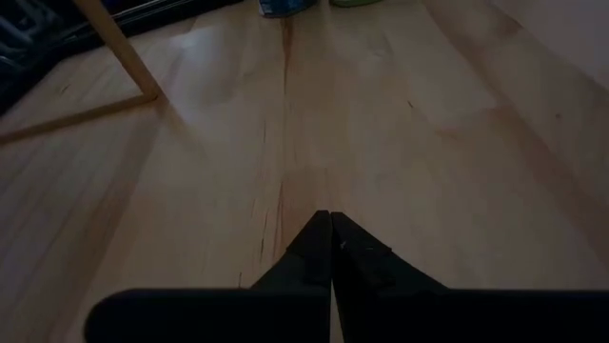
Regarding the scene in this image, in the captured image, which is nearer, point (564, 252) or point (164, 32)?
point (564, 252)

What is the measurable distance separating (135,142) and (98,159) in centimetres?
3.4

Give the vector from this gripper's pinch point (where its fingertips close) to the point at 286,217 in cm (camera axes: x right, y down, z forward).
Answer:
(-2.1, 0.4, 5.8)

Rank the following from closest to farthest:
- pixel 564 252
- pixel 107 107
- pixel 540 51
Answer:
pixel 564 252, pixel 540 51, pixel 107 107

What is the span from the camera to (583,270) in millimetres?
114

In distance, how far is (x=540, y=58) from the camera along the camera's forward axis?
19.6 cm

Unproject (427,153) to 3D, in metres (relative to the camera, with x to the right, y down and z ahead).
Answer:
(0.067, -0.011, 0.170)

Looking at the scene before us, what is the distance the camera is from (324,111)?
221mm

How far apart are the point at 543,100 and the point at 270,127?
6.67 inches

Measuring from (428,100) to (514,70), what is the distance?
58 mm

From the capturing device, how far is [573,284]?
0.112 metres

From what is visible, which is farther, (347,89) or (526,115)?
(347,89)

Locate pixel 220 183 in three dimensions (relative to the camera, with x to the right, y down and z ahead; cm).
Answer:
(-5.6, 0.6, 20.0)

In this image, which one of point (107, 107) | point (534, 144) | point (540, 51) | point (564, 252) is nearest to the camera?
point (564, 252)

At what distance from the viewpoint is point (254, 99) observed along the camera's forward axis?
25.8 centimetres

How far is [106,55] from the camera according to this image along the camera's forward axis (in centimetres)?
45.6

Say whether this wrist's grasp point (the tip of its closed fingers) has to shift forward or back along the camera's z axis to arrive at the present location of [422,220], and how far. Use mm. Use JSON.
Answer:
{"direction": "forward", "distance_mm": 35}

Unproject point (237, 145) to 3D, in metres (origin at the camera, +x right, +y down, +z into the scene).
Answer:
(-0.050, -0.021, 0.222)

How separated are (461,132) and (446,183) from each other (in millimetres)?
38

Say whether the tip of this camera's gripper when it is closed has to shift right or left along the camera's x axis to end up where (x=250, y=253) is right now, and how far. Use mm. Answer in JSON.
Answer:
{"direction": "left", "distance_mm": 39}

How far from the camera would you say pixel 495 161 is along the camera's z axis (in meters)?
0.155

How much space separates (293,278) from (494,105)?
17.6 centimetres

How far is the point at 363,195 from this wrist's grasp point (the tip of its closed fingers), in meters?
0.057

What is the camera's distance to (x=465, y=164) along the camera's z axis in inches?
6.25

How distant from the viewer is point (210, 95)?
11.18 inches

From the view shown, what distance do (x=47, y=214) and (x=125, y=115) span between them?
117 millimetres

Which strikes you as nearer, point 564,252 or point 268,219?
point 564,252
